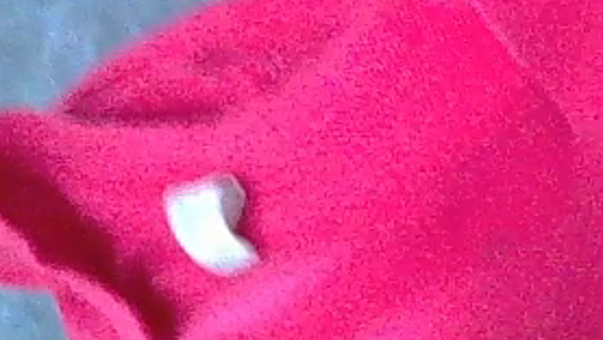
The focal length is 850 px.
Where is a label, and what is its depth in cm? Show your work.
Location: (210, 221)
Opposite edges: (200, 182), (221, 275)
Size in pixels = √((221 − 200)² + (275 − 182)²) = 95 px
Physical size ≈ 2.0 cm
Depth = focal length × physical size / size in pixels = 850 × 2.0 / 95 = 17.9 cm
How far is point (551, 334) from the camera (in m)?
0.137
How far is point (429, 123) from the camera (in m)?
0.148
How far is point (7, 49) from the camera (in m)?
0.317
